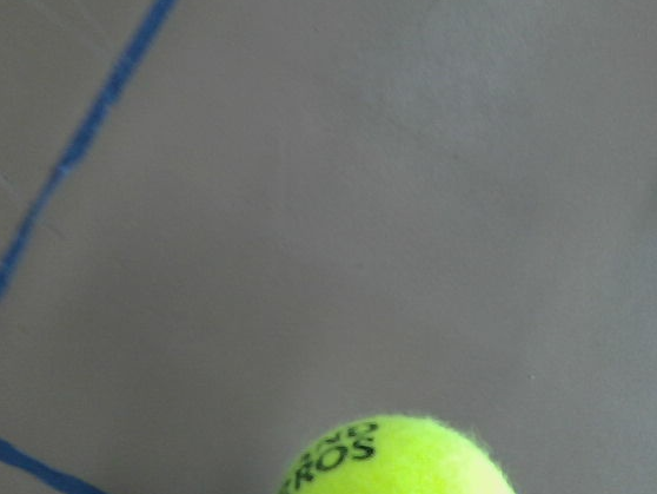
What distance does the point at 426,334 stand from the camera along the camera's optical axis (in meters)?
0.289

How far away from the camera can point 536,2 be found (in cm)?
30.7

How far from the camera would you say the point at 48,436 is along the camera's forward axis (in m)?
0.274

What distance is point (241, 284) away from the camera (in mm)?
285

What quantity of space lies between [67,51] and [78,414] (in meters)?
0.188

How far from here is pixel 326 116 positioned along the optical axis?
29.5 centimetres

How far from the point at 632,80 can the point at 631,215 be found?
7.7 cm

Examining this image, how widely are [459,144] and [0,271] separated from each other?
248mm

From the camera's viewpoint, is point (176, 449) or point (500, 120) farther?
point (500, 120)

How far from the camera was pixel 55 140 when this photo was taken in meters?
0.285

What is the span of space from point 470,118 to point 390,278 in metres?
0.099

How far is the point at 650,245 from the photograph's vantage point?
0.300 metres

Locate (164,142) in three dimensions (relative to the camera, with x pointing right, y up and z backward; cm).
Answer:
(-8.6, 5.5, -28.9)

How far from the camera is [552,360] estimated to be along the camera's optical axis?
292 millimetres

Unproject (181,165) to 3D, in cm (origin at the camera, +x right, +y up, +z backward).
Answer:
(-7.7, 4.3, -28.8)

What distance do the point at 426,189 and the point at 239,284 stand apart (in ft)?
0.369

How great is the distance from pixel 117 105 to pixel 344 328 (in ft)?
0.548

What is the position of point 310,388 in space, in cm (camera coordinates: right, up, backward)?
(-0.9, -7.4, -28.3)

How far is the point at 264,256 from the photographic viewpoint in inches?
11.31
